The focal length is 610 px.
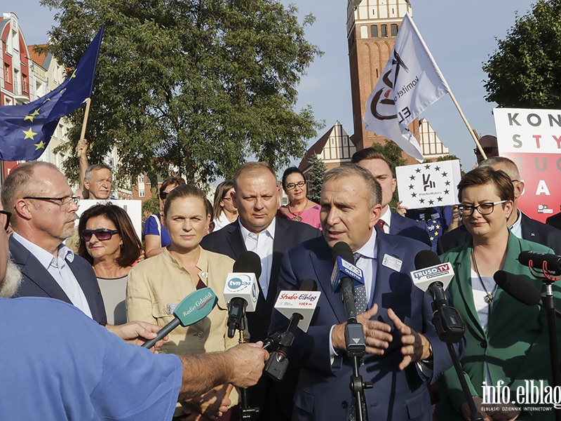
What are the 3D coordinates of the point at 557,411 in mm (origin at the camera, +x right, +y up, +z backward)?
(1433, -1038, -3145)

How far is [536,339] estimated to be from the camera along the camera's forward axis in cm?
369

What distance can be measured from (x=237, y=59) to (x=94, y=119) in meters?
6.17

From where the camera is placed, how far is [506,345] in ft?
12.2

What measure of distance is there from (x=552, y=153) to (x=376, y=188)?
15.0 ft

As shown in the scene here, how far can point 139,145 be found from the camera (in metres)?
22.6

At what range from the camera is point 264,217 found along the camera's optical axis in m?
5.06

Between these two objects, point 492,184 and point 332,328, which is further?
point 492,184

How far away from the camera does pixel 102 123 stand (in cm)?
2424

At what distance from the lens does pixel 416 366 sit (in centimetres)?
319

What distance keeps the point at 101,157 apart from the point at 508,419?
23.3 meters

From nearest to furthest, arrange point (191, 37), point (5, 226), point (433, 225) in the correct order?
point (5, 226)
point (433, 225)
point (191, 37)

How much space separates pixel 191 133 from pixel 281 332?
20.3 m

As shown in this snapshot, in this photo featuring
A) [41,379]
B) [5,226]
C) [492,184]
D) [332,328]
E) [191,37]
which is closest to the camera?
[41,379]

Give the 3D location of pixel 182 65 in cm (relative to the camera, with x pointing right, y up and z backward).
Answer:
(-366, 542, -2271)

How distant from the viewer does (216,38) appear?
24.2 m

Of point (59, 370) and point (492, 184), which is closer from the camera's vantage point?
point (59, 370)

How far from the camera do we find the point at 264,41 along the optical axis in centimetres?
2434

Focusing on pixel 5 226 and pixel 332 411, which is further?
pixel 332 411

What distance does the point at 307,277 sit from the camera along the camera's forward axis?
3.48 metres

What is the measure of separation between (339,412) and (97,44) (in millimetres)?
8162

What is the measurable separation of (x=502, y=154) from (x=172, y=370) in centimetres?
635

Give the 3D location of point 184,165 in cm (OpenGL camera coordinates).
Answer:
(-377, 177, -2370)
